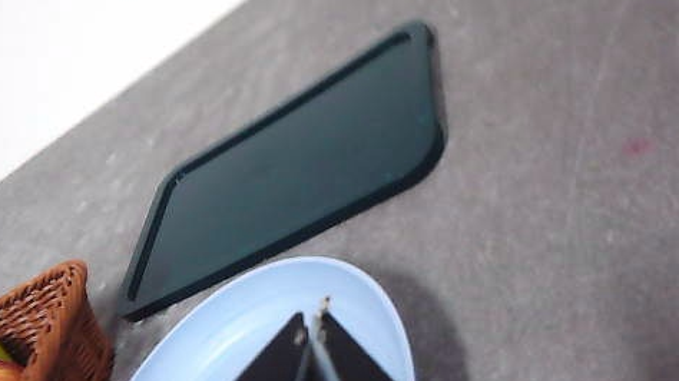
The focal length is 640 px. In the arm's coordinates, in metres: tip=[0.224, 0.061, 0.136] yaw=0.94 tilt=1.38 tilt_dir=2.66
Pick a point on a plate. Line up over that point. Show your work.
Plate: at (218, 361)
Where the gripper would land: below the picture
Offset right in the picture: about -0.137 m
Offset up in the picture: about 0.144 m
Picture right, in the arm's axes = (cos(yaw), sin(yaw)) = (cos(0.94), sin(0.94)) = (0.590, 0.808)
Picture up, in the arm's axes = (-sin(yaw), cos(yaw)) = (-0.808, 0.590)
Move = offset right * picture right + offset up * picture up = -0.137 * (0.590, 0.808) + 0.144 * (-0.808, 0.590) = (-0.197, -0.026) m
New position = tip + move = (0.224, 0.061) + (-0.197, -0.026) = (0.027, 0.035) m
Distance to move = sqrt((-0.197)^2 + (-0.026)^2) = 0.199 m
Lined up before the move (within 0.02 m)? 0.199 >= 0.02, so no
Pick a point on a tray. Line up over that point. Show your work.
Tray: at (294, 169)
Where the gripper would land: below the picture
Offset right in the picture: about -0.087 m
Offset up in the picture: about 0.277 m
Picture right, in the arm's axes = (cos(yaw), sin(yaw)) = (cos(0.94), sin(0.94)) = (0.590, 0.808)
Picture up, in the arm's axes = (-sin(yaw), cos(yaw)) = (-0.808, 0.590)
Move = offset right * picture right + offset up * picture up = -0.087 * (0.590, 0.808) + 0.277 * (-0.808, 0.590) = (-0.275, 0.093) m
New position = tip + move = (0.224, 0.061) + (-0.275, 0.093) = (-0.051, 0.154) m
Distance to move = sqrt((-0.275)^2 + 0.093^2) = 0.290 m
Lined up before the move (within 0.02 m)? 0.290 >= 0.02, so no
